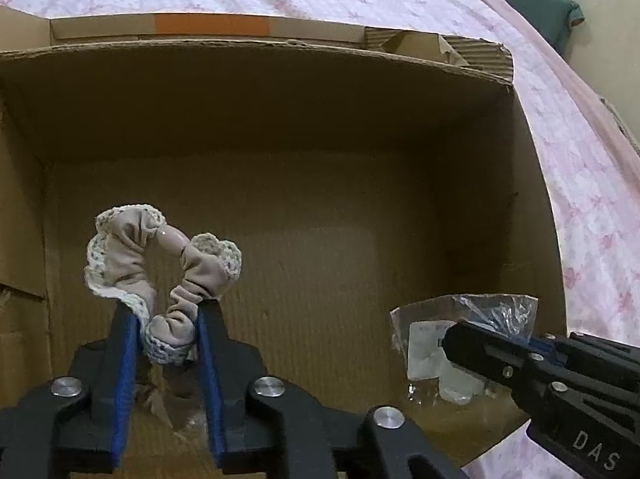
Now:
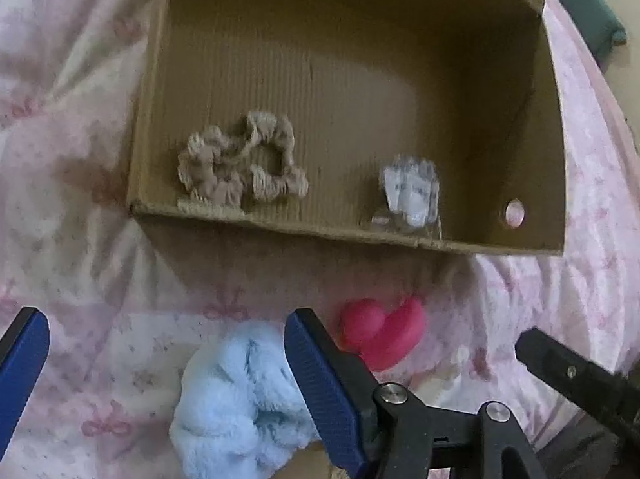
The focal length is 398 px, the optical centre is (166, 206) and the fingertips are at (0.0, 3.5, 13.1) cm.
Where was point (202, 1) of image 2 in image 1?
[87, 206]
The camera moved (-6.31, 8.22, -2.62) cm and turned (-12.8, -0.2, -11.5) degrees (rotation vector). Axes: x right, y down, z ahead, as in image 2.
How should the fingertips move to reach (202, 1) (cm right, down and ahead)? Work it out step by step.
Same point in image 1: (87, 206)
Lens distortion: large, but it mostly cancels out here
With the camera's turn undone = (87, 206) rotated by (12.8, 0.2, 11.5) degrees = (97, 100)
Shift in x = 97 − 202 = -105 px
Pixels from centre = 97 − 166 = -69 px
Depth = (focal length × move right − pixels from centre × move ahead) / shift = (398 × (-6.31) − (-69) × (-2.62)) / (-105) = (-2511.38 − 180.78) / (-105) = -2692.16 / (-105) = 25.6 cm
Right of the camera ≈ 2.5 cm
Down from the camera ≈ -14.6 cm
Offset = (right, down, depth) − fingertips = (2.5, -14.6, 25.6) − (0.0, 3.5, 13.1) = (2.5, -18.1, 12.5) cm
Would closing now pinch that exact spot? no
